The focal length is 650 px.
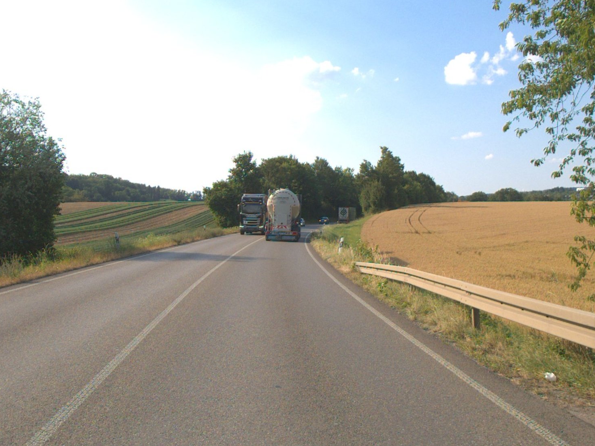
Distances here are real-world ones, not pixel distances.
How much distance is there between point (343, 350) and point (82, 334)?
3.48 m

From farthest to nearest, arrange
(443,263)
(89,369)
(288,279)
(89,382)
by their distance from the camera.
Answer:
(443,263) → (288,279) → (89,369) → (89,382)

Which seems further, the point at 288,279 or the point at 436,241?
the point at 436,241

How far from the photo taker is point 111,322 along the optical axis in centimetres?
969

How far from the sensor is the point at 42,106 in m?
30.4

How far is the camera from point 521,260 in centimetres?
4662

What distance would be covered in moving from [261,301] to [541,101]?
6.28 metres

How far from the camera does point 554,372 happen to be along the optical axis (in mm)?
7004

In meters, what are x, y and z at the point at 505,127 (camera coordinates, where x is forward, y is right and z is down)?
(12.19, 3.82, -1.67)

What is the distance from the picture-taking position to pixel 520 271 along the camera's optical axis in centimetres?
4140

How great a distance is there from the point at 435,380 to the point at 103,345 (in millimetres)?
4000

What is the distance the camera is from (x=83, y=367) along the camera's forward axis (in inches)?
263

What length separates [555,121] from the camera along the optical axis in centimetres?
1251

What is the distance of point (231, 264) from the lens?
23.1m

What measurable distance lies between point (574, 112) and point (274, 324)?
21.4 feet

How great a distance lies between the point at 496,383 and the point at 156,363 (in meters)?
3.51

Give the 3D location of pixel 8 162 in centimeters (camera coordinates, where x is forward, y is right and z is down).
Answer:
(2952, -1331, -267)

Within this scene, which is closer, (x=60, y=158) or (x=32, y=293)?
(x=32, y=293)

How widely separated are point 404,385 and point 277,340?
2506 mm

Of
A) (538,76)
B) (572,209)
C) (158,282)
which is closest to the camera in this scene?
(538,76)

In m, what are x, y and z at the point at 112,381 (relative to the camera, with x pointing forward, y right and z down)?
(6.07, -1.74, 1.42)

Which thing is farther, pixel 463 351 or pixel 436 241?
pixel 436 241

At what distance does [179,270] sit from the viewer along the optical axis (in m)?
19.8
